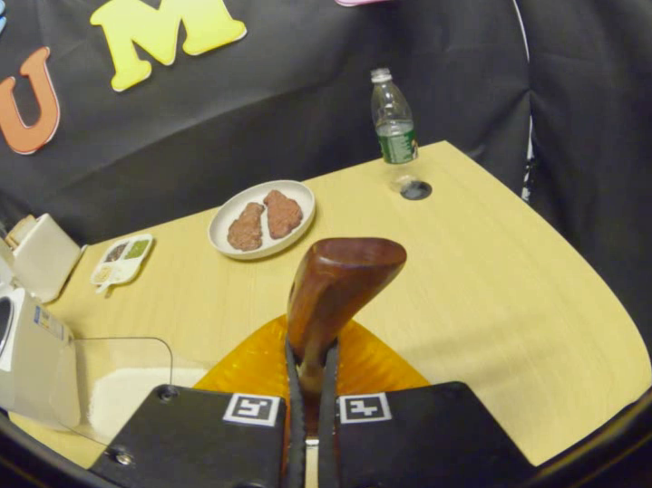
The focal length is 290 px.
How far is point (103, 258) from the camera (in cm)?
55.6
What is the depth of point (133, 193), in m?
0.676
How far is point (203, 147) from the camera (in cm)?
64.3
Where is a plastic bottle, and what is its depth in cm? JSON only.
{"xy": [387, 103], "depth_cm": 39.3}
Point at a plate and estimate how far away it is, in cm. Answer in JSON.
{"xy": [294, 189], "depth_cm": 54.2}
